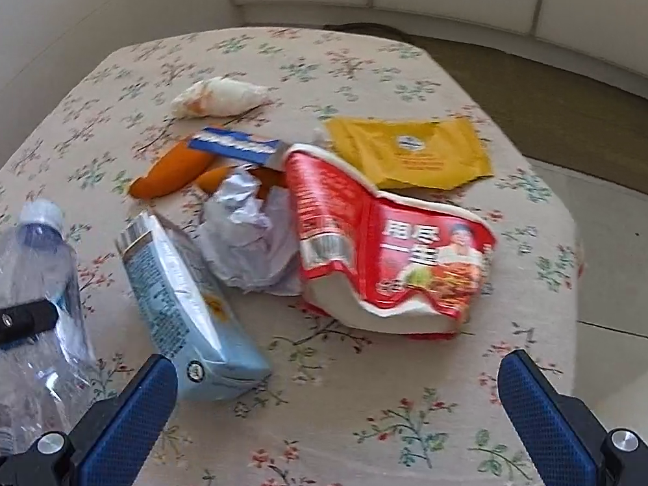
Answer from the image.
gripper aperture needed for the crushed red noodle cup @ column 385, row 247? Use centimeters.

about 10.6 centimeters

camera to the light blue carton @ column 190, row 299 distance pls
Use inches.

about 7.6 inches

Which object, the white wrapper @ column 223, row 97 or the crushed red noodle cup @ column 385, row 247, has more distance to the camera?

the white wrapper

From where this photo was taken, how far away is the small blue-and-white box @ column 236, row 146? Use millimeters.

about 230 millimeters

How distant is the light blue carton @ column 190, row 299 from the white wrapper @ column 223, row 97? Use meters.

about 0.215 meters

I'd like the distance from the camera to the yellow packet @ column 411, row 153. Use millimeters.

about 301 millimeters

